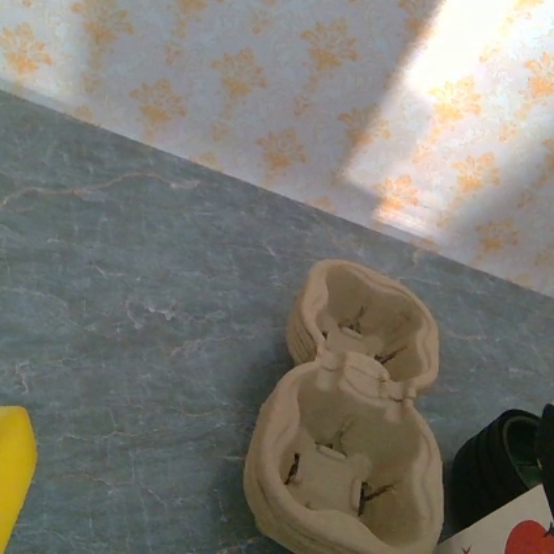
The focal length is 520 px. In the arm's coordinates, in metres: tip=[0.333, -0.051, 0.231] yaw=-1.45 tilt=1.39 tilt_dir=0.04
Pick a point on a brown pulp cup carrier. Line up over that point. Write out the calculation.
Brown pulp cup carrier: pixel (343, 461)
Spot straight below the gripper: below the image
Offset right in the image ≈ 0.122 m
Offset up in the image ≈ 0.116 m
Image right, in the arm's axes = (cos(yaw), sin(yaw)) = (cos(-1.45), sin(-1.45)) = (0.121, -0.993)
Image up, in the arm's axes = (-sin(yaw), cos(yaw)) = (0.993, 0.121)
Move = offset right × image right + offset up × image up = 0.122 × (0.121, -0.993) + 0.116 × (0.993, 0.121) = (0.130, -0.107) m
New position = tip + move = (0.333, -0.051) + (0.130, -0.107) = (0.463, -0.158) m
Distance to move = √(0.130² + (-0.107)²) = 0.168 m
Lined up already (within 0.02 m)? 0.168 ≥ 0.02, so no
